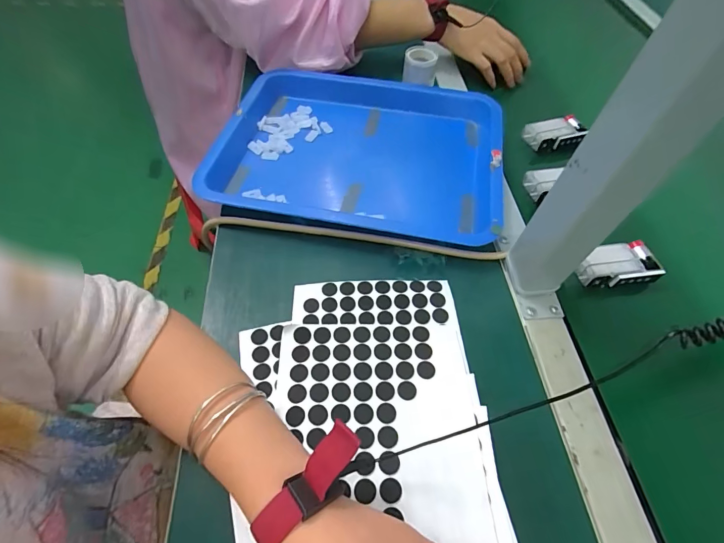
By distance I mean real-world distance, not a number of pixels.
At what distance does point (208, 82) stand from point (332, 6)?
29.6cm

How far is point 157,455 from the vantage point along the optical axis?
331mm

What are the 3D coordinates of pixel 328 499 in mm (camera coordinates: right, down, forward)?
(-19, 132, 216)

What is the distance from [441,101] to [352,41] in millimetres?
149

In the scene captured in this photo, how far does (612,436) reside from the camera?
0.975 feet

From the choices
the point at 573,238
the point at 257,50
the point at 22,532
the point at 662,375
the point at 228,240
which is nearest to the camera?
the point at 22,532

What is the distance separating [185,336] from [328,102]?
384 millimetres

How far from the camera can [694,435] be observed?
0.63 meters

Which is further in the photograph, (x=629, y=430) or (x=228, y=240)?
(x=629, y=430)

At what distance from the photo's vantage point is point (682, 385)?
0.65 m

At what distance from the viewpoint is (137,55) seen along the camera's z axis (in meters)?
0.69

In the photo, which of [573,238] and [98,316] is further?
[573,238]

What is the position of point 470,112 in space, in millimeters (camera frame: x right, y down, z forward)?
(146, -214, 502)

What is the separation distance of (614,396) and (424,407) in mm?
610

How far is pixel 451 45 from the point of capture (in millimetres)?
553

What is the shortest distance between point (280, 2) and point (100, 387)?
499 millimetres

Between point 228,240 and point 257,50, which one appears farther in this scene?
point 257,50

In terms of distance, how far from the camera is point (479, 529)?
23.9cm

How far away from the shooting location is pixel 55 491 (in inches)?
9.43

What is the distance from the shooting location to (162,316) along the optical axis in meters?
0.29

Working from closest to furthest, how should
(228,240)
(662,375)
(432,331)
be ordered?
(432,331), (228,240), (662,375)

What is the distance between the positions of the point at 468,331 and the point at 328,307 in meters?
0.13

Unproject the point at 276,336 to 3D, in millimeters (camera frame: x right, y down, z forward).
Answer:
(-77, 59, 339)
